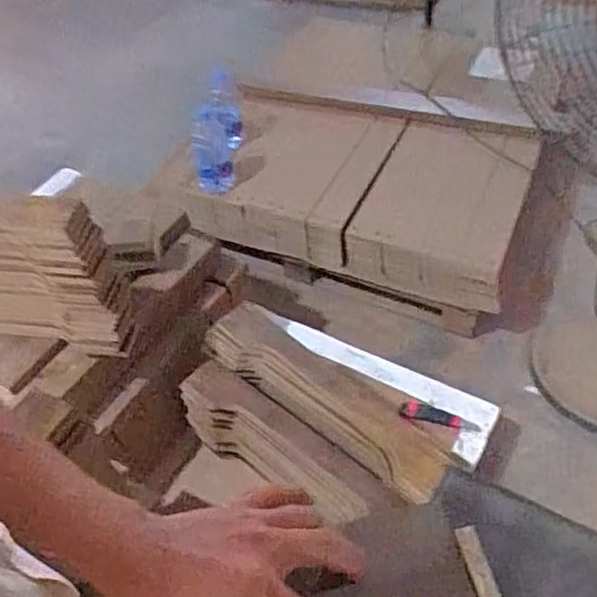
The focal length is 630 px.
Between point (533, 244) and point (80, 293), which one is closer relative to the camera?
point (80, 293)

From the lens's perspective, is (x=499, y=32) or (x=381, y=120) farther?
(x=381, y=120)

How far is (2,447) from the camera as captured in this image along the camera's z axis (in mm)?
378

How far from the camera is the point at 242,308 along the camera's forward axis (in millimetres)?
1263

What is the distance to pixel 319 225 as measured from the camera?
1707 millimetres

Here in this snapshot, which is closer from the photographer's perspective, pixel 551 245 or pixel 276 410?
pixel 276 410

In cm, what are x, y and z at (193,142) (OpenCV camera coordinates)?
(-28.8, -43.0, 173.5)

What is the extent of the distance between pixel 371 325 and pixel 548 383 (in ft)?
1.664

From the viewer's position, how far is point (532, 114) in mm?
1916

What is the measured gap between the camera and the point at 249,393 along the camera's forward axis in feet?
4.016

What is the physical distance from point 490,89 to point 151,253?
1.290 metres

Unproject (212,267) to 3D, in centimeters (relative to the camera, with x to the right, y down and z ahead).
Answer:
(-19.5, -6.9, 142.7)

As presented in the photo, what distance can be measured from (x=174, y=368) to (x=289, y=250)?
0.634 m

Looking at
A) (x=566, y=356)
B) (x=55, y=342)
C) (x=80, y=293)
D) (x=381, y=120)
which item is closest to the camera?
(x=80, y=293)

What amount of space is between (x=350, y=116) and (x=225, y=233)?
551 millimetres

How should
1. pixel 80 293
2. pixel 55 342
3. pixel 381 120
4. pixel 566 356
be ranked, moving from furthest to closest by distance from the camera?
pixel 381 120 > pixel 566 356 > pixel 55 342 > pixel 80 293

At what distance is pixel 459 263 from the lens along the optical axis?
1.597 m

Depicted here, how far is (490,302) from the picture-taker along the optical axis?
1623mm

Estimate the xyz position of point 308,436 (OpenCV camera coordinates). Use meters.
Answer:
(0.019, 0.260, 1.184)

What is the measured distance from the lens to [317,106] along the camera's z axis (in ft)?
6.394

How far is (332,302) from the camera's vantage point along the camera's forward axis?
72.78 inches

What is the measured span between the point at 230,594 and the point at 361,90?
2.065m
